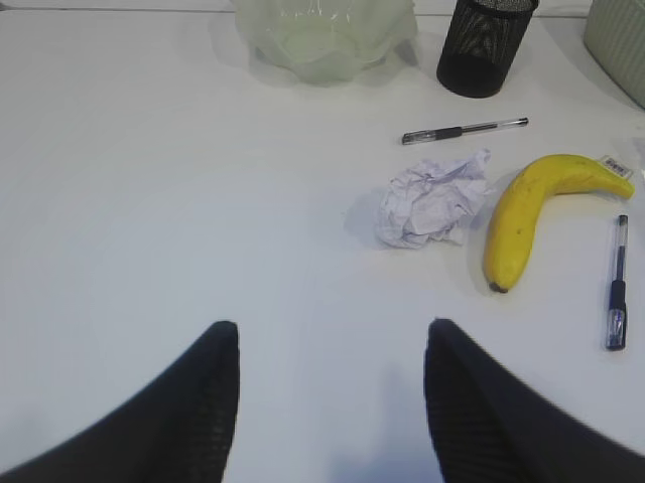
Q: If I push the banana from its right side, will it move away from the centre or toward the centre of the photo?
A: Toward the centre.
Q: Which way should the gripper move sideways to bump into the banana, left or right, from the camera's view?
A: Right.
